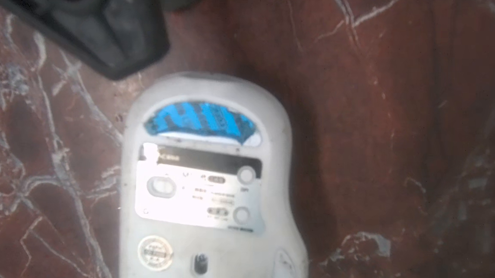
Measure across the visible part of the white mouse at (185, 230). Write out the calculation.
Physical size ≈ 5.8 cm
Edge pixels: (120, 229), (299, 232)
Apparent size = √((299 − 120)² + (232 − 229)²) = 179 px
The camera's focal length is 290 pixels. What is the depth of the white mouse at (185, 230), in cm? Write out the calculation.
Distance from the camera = focal length × physical size / apparent size = 290 × 5.8 / 179 = 9.4 cm
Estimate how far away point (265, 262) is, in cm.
9.2
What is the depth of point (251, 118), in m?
0.085
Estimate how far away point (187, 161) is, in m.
0.087
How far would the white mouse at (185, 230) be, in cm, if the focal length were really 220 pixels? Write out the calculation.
Distance from the camera = focal length × physical size / apparent size = 220 × 5.8 / 179 = 7.1 cm
